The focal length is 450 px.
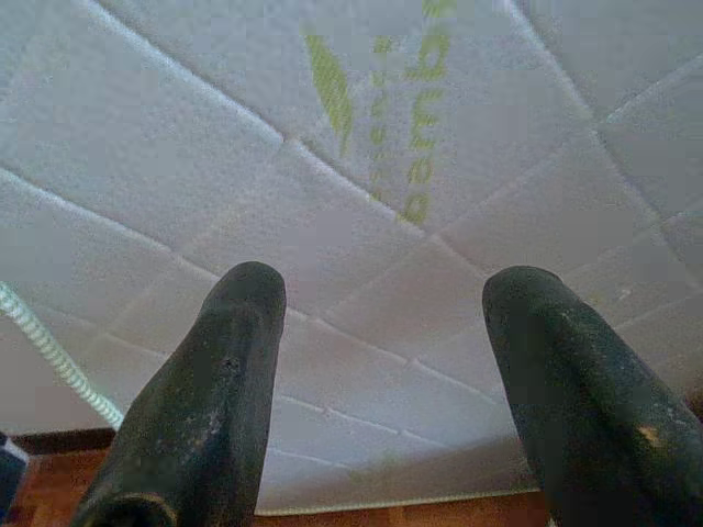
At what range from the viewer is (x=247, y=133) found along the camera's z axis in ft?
0.687

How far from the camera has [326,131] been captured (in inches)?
8.26

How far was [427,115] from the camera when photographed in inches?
8.12

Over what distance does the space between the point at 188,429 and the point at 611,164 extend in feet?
0.807

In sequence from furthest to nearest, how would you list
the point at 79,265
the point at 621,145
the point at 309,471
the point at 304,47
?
the point at 309,471 → the point at 79,265 → the point at 621,145 → the point at 304,47

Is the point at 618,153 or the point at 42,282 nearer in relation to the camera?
the point at 618,153

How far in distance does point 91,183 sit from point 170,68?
0.266 feet

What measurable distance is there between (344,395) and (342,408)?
2.6 centimetres

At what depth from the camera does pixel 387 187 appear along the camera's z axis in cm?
23.4

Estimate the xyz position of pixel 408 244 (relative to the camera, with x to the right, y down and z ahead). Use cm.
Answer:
(3.2, -1.2, 26.4)

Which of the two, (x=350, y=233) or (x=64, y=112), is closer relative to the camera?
(x=64, y=112)

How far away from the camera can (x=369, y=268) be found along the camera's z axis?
27.7cm

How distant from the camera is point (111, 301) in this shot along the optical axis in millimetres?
295

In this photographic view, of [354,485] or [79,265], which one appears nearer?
[79,265]

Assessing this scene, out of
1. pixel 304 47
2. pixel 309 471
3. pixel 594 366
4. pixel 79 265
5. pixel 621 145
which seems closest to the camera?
pixel 594 366

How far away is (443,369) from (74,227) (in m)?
0.287

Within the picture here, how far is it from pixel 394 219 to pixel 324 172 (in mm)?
49

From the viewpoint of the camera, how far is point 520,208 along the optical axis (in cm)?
25.0

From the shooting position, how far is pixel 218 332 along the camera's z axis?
0.233 feet

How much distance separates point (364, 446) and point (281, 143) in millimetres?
384

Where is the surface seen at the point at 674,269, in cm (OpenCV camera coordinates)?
(22.0, 0.3, 30.5)

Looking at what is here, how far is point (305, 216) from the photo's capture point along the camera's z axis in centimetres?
24.6

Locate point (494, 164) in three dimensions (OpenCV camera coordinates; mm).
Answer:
(71, -51, 227)
